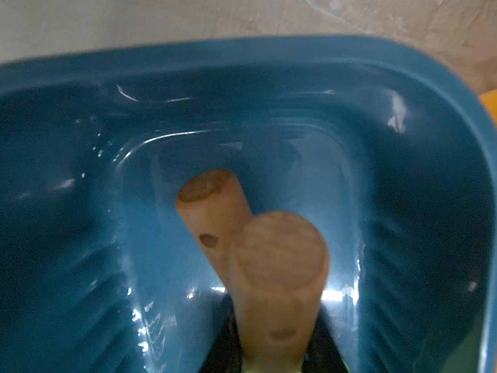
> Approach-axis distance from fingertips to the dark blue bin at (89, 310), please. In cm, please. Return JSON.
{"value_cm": 0.8}
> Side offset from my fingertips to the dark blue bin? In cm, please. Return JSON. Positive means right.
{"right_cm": -9.0}
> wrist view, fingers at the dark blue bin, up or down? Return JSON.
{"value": "down"}
